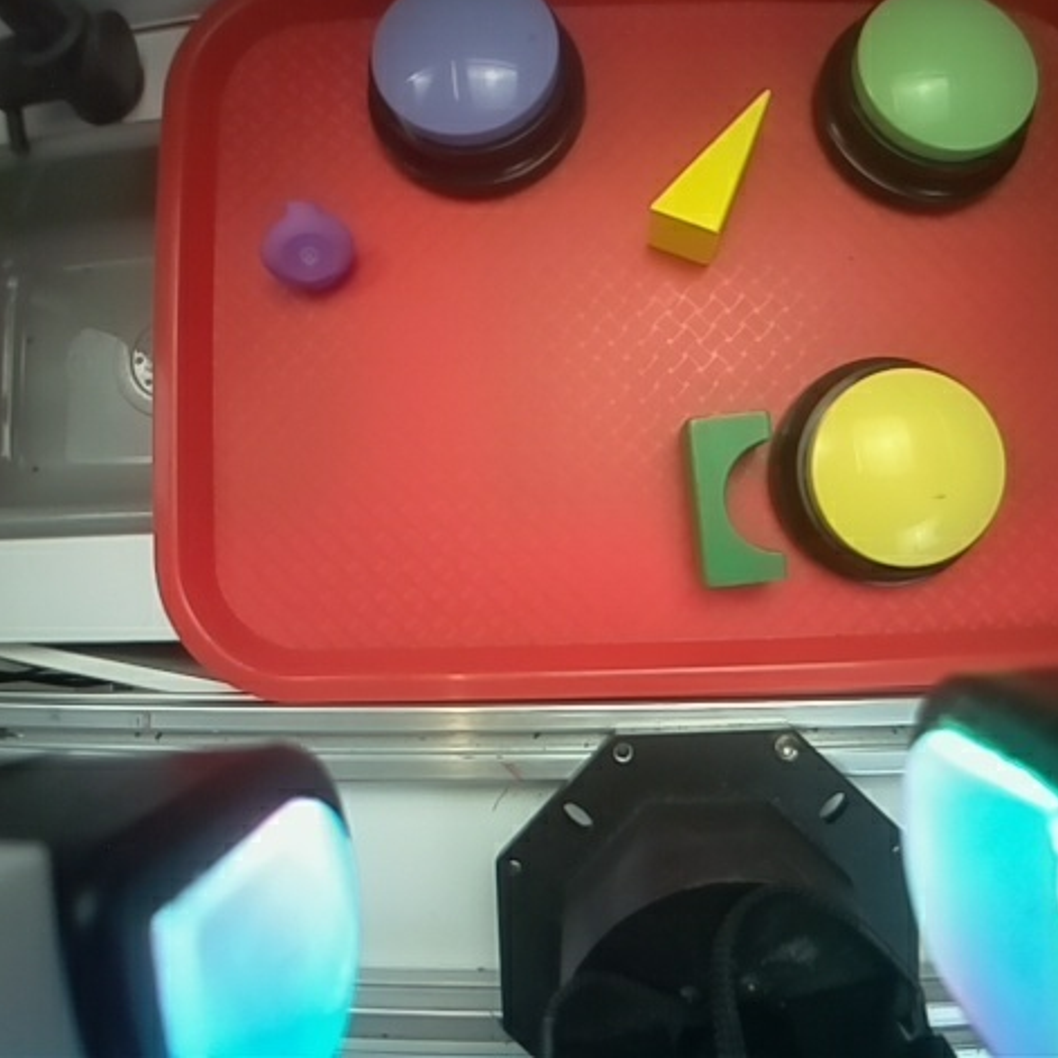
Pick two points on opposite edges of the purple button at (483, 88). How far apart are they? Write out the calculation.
Physical size ≈ 7.8 cm
Edge pixels: (371, 88), (580, 88)
Size in pixels = 580 - 371 = 209 px
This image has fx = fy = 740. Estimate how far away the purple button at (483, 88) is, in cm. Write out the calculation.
Distance = focal length · physical size / size in pixels = 740 · 7.8 / 209 = 27.6 cm
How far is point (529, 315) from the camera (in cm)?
29.5
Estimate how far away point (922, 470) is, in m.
0.259
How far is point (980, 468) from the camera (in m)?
0.261
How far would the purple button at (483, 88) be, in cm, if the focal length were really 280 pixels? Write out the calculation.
Distance = focal length · physical size / size in pixels = 280 · 7.8 / 209 = 10.4 cm
